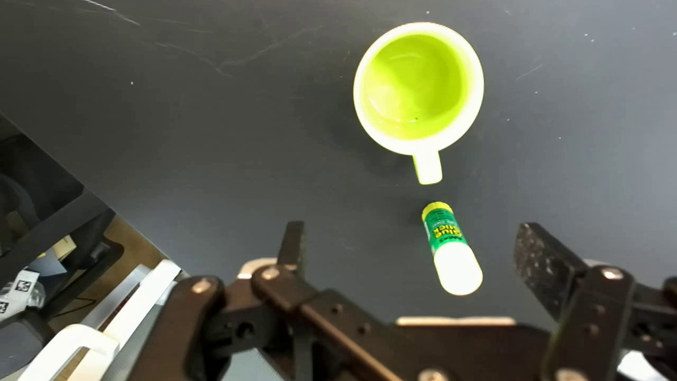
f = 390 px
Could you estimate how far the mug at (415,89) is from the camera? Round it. 34 cm.
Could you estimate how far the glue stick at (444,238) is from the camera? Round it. 32 cm.
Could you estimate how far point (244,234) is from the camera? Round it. 42 cm.
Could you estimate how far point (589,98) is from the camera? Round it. 34 cm.
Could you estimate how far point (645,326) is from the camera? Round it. 11 cm.
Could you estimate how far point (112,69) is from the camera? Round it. 36 cm.
